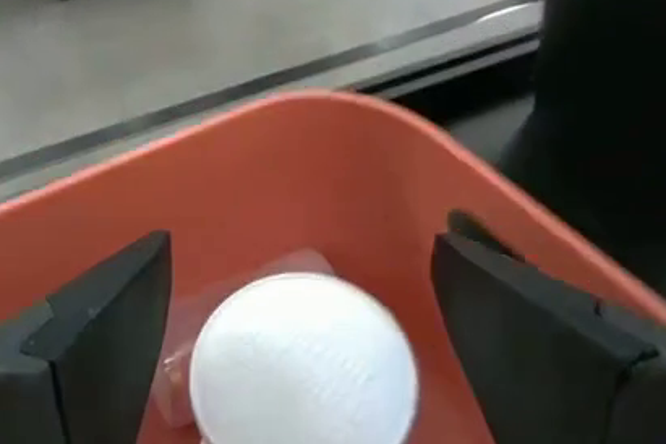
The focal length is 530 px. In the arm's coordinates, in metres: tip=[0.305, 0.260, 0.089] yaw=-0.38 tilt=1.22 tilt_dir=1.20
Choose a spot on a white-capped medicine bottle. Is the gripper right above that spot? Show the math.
White-capped medicine bottle: pixel (300, 362)
Where the gripper would land: (304, 285)
Gap right in the image ≈ -0.002 m
Gap up in the image ≈ -0.017 m
Image right, in the arm's axes = (cos(yaw), sin(yaw)) = (cos(-0.38), sin(-0.38)) = (0.929, -0.371)
Image up, in the arm's axes = (-sin(yaw), cos(yaw)) = (0.371, 0.929)
Move = gap right × image right + gap up × image up = -0.002 × (0.929, -0.371) + (-0.017) × (0.371, 0.929) = (-0.008, -0.015) m
Target = tip + move = (0.305, 0.260) + (-0.008, -0.015) = (0.297, 0.245) m
Distance to move = √((-0.008)² + (-0.015)²) = 0.017 m
Lined up (within 0.02 m)? 0.017 < 0.02, so yes
